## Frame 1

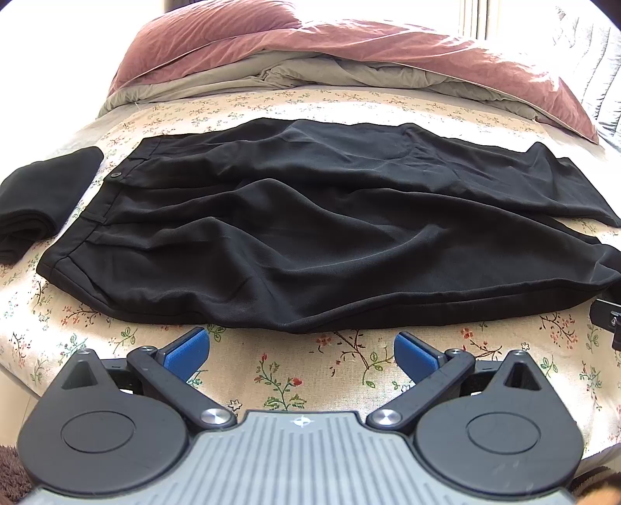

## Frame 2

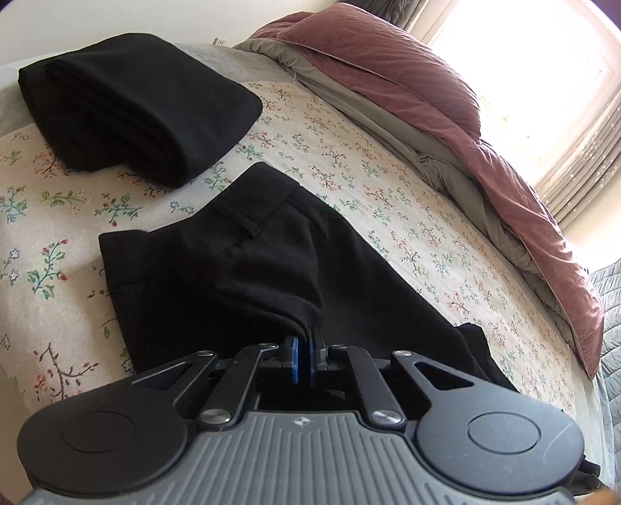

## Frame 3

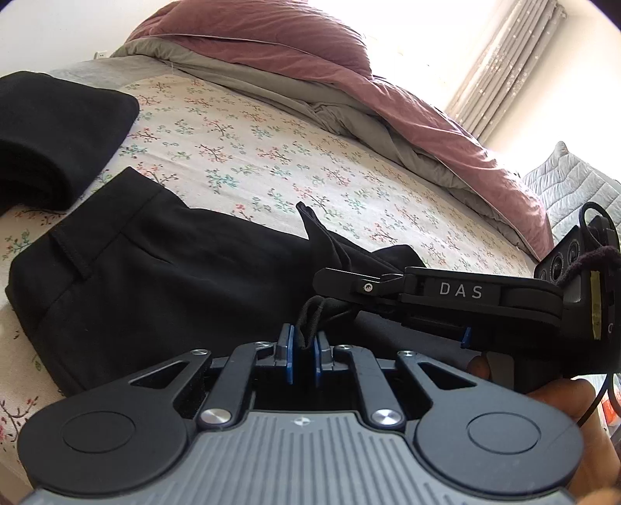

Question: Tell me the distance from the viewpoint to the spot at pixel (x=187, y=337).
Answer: 0.176m.

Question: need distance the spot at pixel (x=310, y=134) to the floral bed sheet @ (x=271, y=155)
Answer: 0.190m.

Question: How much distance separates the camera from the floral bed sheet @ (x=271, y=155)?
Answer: 0.448m.

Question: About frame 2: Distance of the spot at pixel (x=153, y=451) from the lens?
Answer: 0.045m.

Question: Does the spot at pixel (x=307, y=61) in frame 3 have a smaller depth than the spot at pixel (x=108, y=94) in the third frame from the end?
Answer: Yes.

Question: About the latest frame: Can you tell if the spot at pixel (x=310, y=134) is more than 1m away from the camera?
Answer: No.

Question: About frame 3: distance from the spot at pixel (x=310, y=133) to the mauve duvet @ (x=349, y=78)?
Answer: 0.222m.

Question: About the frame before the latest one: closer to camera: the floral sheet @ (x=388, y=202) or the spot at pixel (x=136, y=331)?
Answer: The spot at pixel (x=136, y=331).

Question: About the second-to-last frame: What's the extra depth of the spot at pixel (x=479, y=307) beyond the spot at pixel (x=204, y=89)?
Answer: 0.124m.

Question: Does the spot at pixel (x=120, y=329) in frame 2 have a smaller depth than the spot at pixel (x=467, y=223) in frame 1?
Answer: Yes.

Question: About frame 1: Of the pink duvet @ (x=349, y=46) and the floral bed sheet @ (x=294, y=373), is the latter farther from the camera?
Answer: No.

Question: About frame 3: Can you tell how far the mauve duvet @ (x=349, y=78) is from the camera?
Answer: 0.634m.

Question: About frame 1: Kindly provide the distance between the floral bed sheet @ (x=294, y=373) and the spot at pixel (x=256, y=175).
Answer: 0.232m.

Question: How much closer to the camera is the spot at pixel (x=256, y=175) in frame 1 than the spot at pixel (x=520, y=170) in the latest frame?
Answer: 1.367m.

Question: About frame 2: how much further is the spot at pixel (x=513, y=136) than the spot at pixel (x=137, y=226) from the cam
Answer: 1.613m.

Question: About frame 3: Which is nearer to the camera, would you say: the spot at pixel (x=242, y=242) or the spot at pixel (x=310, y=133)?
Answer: The spot at pixel (x=242, y=242).

